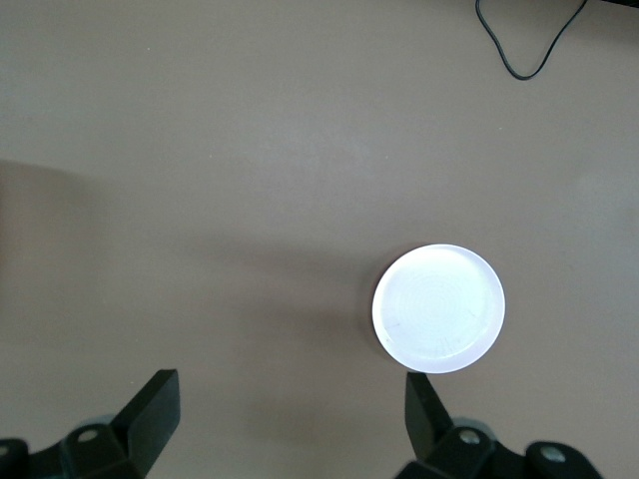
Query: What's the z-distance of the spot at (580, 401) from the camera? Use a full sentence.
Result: The estimated depth of the spot at (580, 401) from the camera is 22.6 in.
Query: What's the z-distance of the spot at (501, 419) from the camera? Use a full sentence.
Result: The estimated depth of the spot at (501, 419) from the camera is 22.6 in.
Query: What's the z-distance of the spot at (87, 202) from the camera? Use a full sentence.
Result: The estimated depth of the spot at (87, 202) from the camera is 21.1 in.
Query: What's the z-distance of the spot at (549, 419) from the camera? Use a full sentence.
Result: The estimated depth of the spot at (549, 419) from the camera is 22.7 in.
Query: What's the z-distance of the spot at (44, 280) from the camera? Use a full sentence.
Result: The estimated depth of the spot at (44, 280) from the camera is 21.5 in.
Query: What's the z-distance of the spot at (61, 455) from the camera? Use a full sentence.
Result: The estimated depth of the spot at (61, 455) from the camera is 3.9 in.
